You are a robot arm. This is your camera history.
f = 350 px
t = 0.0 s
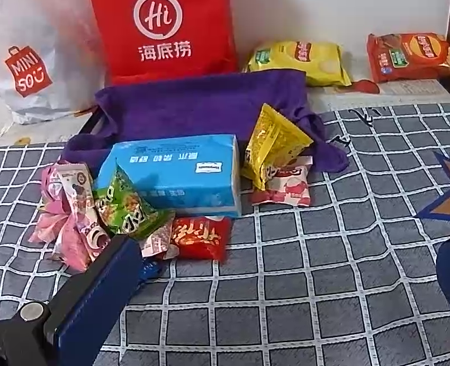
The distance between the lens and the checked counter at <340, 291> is 28.0 centimetres.
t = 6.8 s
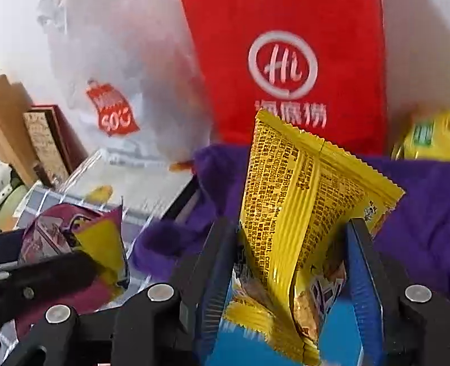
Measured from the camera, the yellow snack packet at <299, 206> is 10.7 centimetres away.
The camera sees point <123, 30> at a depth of 41.3 centimetres.
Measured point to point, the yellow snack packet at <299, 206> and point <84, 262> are 11.2 centimetres apart.
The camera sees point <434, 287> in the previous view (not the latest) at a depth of 25.6 centimetres.
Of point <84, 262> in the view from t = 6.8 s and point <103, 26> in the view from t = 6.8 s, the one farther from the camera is point <103, 26> in the view from t = 6.8 s.
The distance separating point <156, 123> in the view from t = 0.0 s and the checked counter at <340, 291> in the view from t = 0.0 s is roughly 38.2 centimetres.
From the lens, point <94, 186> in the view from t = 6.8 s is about 55.5 centimetres away.
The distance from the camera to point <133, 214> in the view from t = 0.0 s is 31.5 centimetres.
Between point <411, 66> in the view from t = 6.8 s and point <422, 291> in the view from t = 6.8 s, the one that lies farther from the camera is point <411, 66> in the view from t = 6.8 s.
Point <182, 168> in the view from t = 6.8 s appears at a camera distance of 53.9 centimetres.
